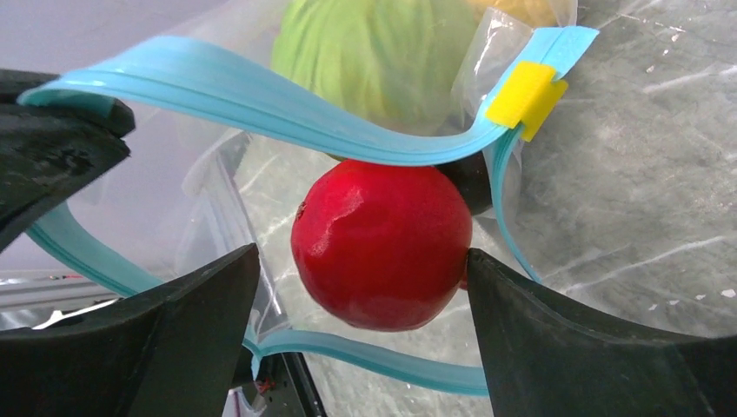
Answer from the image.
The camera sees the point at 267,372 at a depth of 42 cm.
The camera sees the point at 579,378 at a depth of 7 cm.
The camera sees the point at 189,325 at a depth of 9 cm.
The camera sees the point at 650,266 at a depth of 19 cm.
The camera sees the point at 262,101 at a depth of 8 cm.
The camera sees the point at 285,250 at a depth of 43 cm.
